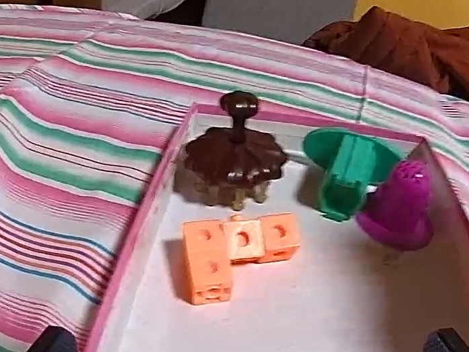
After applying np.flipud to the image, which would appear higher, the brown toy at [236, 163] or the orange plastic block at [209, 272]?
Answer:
The orange plastic block.
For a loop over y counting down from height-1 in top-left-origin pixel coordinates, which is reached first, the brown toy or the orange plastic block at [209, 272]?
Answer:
The orange plastic block.
